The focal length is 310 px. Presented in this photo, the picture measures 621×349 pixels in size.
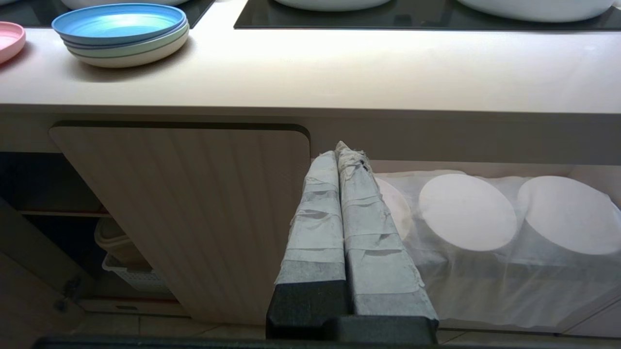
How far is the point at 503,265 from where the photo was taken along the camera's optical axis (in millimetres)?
701

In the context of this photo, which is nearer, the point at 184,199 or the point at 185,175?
the point at 185,175

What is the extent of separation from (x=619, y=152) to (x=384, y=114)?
35.9 cm

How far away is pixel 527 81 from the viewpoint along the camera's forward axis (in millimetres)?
447

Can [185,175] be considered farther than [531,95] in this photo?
Yes

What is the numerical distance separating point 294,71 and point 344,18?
0.234m

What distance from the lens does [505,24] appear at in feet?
1.939

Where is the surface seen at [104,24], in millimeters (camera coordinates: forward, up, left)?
(549, 268, 369)

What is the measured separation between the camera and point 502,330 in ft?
3.105

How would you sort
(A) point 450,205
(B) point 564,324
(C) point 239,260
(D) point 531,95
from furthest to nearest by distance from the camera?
1. (B) point 564,324
2. (A) point 450,205
3. (C) point 239,260
4. (D) point 531,95

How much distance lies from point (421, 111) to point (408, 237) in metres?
0.408

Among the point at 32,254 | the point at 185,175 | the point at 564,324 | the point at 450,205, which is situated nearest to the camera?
the point at 185,175

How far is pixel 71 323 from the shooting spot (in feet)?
3.300

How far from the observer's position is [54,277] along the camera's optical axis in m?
0.933

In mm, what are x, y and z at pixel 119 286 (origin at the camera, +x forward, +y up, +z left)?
(1074, -389, 670)

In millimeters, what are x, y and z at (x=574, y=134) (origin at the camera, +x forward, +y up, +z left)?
(421, 56, -362)

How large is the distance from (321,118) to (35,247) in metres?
0.953

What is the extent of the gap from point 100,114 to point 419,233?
0.672 metres

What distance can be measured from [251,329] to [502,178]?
0.909m

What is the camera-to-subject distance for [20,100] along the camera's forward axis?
1.420ft

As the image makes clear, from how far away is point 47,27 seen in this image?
61.5 cm

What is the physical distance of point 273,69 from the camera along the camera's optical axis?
0.481 metres

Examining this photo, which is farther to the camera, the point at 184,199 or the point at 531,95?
the point at 184,199
